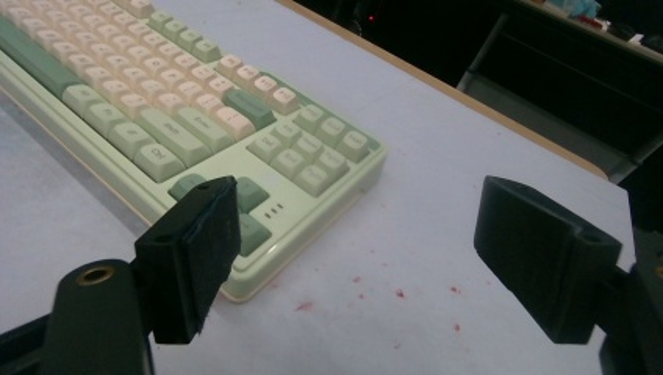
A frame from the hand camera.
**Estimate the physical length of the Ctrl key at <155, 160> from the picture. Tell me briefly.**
The real-world length of the Ctrl key at <155, 160> comes to approximately 23 millimeters.

